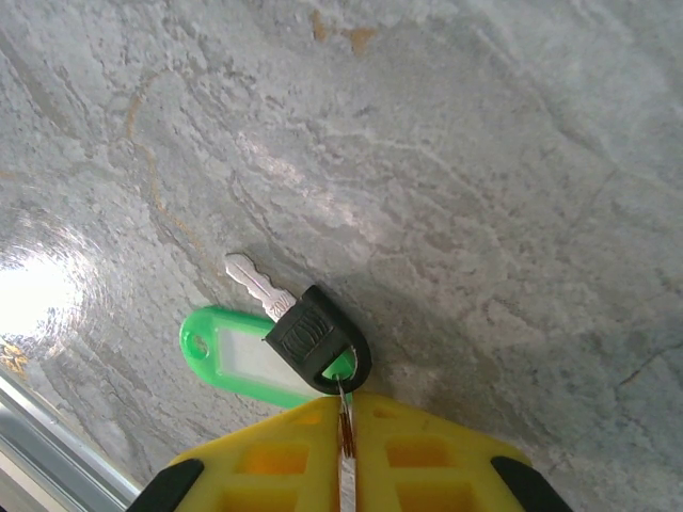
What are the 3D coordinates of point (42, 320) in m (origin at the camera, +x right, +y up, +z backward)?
(-0.101, -0.022, -0.139)

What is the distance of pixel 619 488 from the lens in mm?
81

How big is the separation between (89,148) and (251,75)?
5.1 cm

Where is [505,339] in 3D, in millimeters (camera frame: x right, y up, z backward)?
(31, -16, -79)

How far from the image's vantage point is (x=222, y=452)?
0.219ft

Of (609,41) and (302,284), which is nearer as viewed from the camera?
(609,41)

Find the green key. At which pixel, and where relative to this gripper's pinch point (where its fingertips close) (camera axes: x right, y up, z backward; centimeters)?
[312, 337], offset (-0.8, 1.8, 0.4)

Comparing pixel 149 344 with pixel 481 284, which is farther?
pixel 149 344

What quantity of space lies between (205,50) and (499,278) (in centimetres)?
7.0

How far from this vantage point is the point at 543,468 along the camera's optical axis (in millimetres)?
86

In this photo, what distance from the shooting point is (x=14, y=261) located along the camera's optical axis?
0.433 ft

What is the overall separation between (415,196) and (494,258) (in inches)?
0.70

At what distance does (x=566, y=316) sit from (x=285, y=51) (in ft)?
0.224

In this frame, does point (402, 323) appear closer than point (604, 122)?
No

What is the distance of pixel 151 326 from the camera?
118mm

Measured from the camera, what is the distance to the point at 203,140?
0.288 ft

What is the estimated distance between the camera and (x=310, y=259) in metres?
0.089

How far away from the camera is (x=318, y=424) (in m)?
0.076
